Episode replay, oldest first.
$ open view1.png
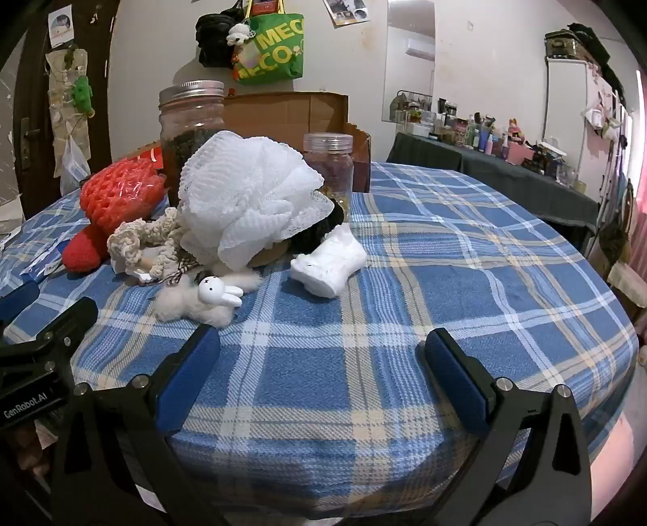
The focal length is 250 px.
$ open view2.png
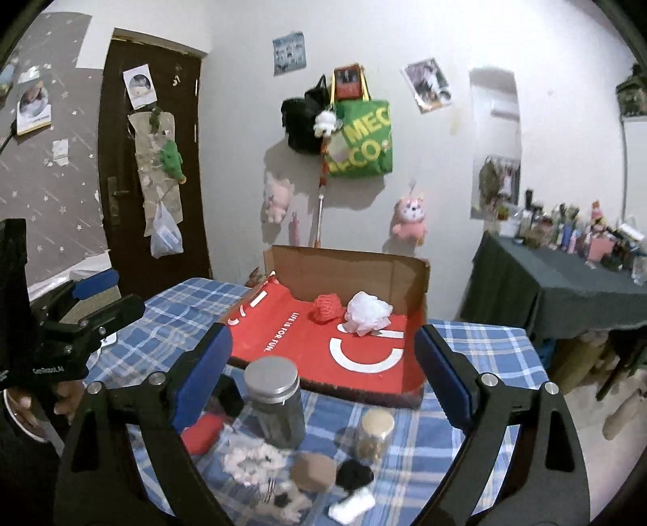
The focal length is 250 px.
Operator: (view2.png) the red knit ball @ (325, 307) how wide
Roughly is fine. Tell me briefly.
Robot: Close to 64mm.
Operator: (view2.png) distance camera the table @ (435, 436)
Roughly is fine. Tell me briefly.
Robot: 246mm.
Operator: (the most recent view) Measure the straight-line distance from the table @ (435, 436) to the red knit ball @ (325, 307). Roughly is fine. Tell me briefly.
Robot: Roughly 316mm in a straight line.
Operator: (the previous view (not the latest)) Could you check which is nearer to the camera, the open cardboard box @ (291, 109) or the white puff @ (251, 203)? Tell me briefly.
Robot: The white puff, it seems.
